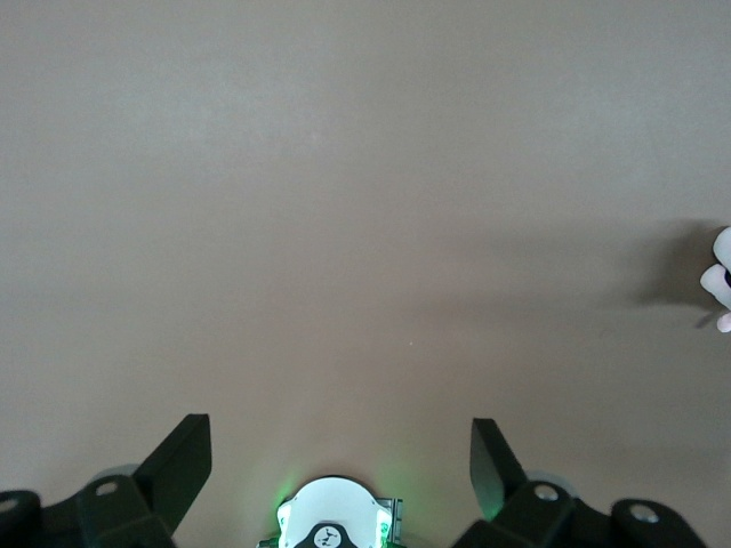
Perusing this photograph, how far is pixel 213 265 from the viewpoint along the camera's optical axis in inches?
24.03

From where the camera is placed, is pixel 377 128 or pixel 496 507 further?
pixel 377 128

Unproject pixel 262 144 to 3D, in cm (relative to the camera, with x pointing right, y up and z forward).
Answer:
(-13.7, 17.2, 56.6)

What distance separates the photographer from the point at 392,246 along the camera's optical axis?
1.944 ft

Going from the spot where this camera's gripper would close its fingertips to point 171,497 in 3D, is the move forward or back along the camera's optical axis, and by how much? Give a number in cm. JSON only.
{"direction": "back", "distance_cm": 4.1}

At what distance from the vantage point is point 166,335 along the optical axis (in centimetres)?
64.1

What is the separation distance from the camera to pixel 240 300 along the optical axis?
0.622 meters

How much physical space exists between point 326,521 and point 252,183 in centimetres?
51.0

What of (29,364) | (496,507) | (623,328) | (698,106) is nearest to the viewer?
(496,507)

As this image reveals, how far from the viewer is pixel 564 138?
0.548 meters

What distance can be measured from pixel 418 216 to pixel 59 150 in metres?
0.482

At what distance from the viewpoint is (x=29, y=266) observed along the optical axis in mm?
623

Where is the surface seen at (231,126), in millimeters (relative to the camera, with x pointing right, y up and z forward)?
(-175, 195, 562)

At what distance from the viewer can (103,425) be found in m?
0.685

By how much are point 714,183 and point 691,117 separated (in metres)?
0.090

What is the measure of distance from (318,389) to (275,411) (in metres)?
0.076

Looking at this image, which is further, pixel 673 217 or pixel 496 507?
pixel 673 217

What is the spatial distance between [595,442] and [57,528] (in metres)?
0.710

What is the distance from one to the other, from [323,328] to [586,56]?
47.7 centimetres

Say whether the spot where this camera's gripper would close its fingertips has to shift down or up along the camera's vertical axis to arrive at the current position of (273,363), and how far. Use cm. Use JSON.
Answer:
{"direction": "down", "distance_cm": 6.1}

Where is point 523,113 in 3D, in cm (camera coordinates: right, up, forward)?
(19.1, 20.4, 54.3)

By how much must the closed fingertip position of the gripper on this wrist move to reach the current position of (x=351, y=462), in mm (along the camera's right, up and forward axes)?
(-17, -222, 517)

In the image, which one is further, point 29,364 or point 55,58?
point 29,364

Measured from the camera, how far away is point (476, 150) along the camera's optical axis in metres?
0.556

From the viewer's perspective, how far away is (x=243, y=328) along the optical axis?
63.3 cm

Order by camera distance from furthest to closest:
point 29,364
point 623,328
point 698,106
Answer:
point 29,364
point 623,328
point 698,106

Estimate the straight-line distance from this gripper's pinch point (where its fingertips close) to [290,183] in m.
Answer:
0.462
